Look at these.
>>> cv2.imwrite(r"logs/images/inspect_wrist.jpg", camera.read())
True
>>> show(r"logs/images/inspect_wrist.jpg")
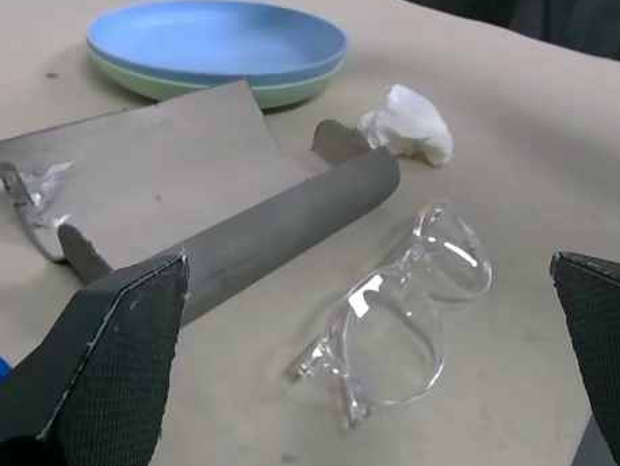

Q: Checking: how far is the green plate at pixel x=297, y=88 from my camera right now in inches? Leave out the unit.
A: 12.9
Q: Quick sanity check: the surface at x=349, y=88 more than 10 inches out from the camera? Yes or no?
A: yes
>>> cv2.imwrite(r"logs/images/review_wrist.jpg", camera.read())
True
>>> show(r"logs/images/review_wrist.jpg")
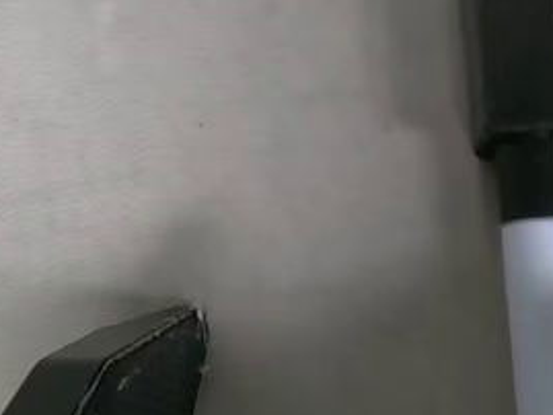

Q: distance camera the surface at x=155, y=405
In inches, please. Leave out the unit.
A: 3.3
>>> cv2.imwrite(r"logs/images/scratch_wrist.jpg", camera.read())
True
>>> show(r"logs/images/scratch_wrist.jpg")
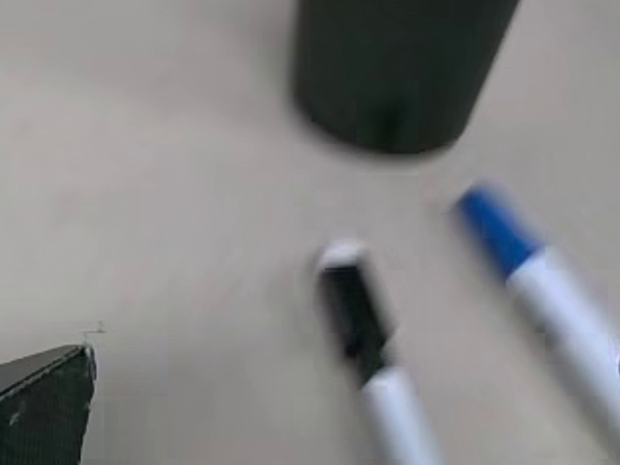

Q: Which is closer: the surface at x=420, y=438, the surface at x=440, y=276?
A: surface at x=420, y=438
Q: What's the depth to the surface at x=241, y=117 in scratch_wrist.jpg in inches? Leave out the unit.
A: 8.9
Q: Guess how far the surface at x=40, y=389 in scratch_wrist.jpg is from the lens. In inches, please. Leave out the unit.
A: 3.3
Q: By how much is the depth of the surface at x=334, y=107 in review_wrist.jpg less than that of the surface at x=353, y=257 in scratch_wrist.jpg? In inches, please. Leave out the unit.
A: 3.0
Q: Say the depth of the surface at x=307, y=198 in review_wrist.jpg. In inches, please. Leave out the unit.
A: 4.2
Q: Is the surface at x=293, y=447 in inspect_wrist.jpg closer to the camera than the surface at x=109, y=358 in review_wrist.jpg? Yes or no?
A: no
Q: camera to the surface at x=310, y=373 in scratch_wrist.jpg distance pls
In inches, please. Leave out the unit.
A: 6.6
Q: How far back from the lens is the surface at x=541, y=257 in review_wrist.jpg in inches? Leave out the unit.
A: 3.6
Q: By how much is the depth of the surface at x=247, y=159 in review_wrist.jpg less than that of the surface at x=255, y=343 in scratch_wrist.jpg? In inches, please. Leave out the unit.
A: 2.5
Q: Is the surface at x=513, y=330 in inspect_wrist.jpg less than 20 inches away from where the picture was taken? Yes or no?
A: yes
